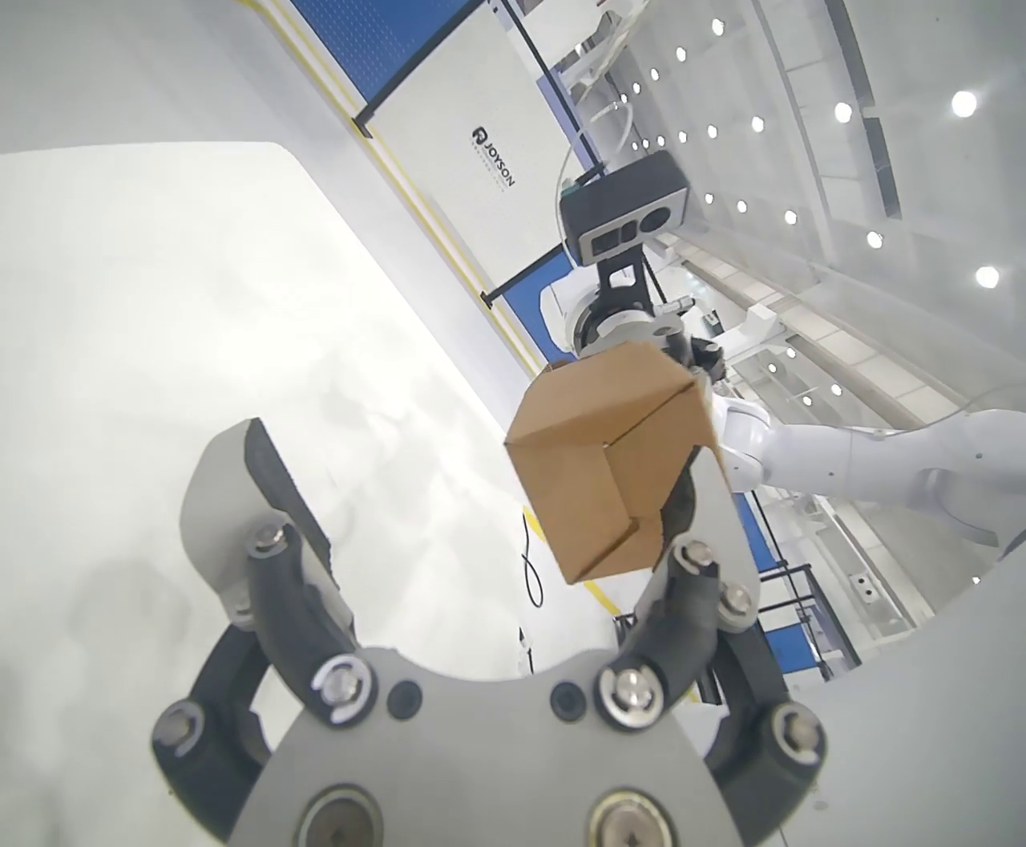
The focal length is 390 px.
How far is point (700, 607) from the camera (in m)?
0.073
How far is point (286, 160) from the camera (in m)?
0.458
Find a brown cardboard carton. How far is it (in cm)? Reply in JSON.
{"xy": [603, 433], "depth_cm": 15.8}
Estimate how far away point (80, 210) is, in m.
0.227
